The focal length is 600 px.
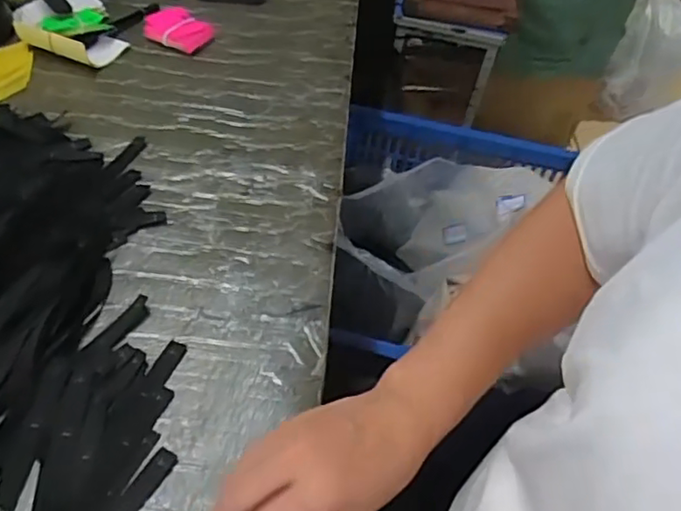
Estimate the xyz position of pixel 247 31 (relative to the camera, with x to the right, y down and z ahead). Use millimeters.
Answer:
(-113, -272, 703)

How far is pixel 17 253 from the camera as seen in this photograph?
0.446m

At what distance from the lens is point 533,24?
1.449 metres

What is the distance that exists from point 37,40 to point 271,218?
13.47 inches

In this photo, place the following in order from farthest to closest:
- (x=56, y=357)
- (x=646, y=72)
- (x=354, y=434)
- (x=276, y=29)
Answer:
(x=646, y=72), (x=276, y=29), (x=56, y=357), (x=354, y=434)

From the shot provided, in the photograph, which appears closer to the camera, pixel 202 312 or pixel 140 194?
pixel 202 312

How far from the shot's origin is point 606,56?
165.8cm

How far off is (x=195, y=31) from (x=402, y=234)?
40.4 centimetres

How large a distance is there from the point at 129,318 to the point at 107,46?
0.359 meters

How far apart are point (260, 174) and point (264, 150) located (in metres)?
0.032

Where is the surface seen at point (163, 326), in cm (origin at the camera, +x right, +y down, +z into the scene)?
(-13.1, 5.1, 44.8)

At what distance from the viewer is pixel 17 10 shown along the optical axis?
658 millimetres

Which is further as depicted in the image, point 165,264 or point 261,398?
point 165,264

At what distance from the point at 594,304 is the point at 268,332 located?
0.777ft

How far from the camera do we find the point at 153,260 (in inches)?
19.18

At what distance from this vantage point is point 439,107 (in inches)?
52.97

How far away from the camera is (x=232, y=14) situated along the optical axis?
2.380 feet

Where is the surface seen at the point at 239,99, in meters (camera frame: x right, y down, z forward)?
(-0.107, -0.166, 0.622)

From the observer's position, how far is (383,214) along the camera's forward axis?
31.77 inches

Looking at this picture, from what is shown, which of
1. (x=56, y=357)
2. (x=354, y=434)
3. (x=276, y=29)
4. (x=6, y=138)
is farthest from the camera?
(x=276, y=29)

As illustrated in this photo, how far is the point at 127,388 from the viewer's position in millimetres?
417

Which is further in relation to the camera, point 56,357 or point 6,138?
point 6,138

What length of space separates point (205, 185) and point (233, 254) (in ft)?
0.271
